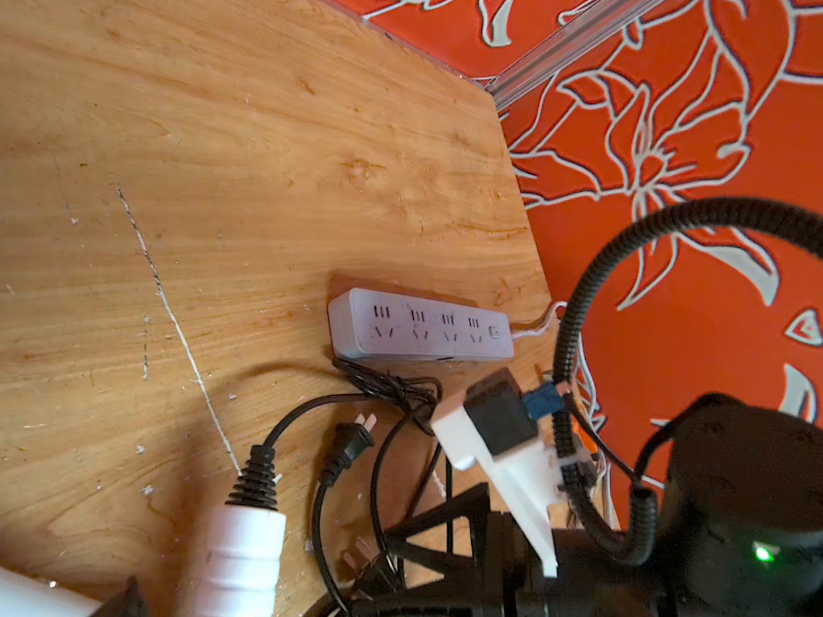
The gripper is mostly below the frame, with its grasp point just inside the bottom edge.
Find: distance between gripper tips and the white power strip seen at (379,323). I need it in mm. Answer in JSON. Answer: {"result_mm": 236}
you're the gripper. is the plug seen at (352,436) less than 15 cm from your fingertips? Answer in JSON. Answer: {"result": false}
